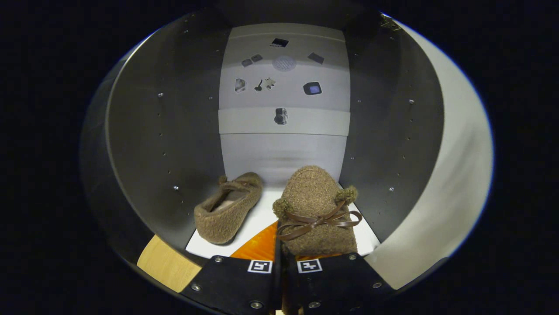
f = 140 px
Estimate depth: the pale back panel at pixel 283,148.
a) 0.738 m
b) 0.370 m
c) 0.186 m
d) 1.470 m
b)
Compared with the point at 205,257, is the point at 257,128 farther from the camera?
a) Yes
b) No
a)
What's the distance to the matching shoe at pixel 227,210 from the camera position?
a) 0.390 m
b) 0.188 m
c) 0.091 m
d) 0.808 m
b)
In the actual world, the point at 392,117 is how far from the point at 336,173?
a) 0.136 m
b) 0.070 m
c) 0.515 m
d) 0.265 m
d)
